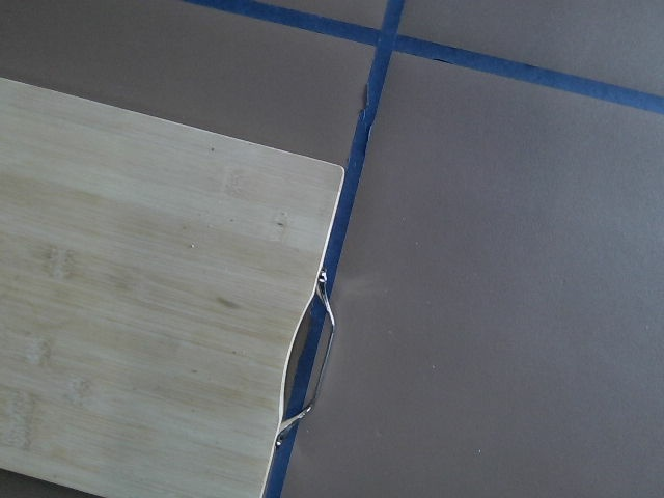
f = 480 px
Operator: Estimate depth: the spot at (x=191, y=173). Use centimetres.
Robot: 29.8 cm.
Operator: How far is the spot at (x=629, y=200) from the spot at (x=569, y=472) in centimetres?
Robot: 18.0 cm.
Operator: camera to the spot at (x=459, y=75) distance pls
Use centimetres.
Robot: 30.2 cm.
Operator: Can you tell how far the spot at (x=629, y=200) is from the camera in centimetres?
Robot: 30.3 cm.
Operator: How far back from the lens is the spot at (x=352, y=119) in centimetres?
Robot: 30.4 cm.
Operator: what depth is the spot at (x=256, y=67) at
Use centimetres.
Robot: 30.5 cm.
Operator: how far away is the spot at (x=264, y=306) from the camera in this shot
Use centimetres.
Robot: 30.0 cm.
